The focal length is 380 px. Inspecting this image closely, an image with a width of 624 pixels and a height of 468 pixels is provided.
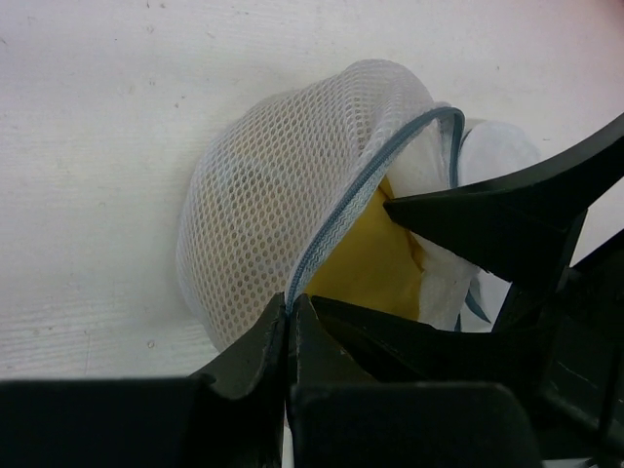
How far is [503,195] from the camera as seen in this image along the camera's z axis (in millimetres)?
160

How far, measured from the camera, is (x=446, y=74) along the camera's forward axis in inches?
11.73

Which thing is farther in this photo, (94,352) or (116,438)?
(94,352)

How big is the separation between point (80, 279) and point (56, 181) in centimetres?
5.5

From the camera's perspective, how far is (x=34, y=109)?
7.83 inches

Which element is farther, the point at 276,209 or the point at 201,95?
the point at 201,95

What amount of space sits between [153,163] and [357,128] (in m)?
0.126

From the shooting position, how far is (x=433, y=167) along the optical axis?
198mm

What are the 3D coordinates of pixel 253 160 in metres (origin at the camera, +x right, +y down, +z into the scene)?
(-0.030, -0.036, 0.177)

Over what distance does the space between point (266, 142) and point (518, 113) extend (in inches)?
10.07

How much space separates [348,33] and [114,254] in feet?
0.695

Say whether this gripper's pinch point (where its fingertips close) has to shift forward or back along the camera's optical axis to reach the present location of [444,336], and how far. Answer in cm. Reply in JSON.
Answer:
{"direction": "back", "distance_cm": 2.1}

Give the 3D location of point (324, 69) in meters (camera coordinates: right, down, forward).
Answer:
(0.004, -0.115, 0.260)

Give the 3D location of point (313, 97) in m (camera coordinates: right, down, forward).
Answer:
(-0.002, -0.067, 0.184)

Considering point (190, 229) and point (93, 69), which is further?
point (93, 69)

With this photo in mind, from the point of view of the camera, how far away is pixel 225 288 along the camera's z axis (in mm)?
169

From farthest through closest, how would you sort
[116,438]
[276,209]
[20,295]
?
[20,295] → [276,209] → [116,438]

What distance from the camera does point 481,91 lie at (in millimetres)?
312

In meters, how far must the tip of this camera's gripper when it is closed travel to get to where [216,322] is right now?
0.048

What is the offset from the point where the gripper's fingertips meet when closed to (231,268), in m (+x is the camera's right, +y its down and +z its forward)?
(-0.030, -0.010, 0.020)

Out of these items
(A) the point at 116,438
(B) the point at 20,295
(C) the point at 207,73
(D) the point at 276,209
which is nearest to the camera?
(A) the point at 116,438

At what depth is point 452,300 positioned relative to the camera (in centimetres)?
22.4

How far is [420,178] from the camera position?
0.198 metres

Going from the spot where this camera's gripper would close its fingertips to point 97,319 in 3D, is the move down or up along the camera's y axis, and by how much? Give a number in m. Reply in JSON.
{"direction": "down", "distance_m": 0.022}

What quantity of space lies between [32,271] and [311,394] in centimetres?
22.6

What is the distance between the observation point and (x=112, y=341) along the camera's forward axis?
216mm

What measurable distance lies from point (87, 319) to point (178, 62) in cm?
15.7
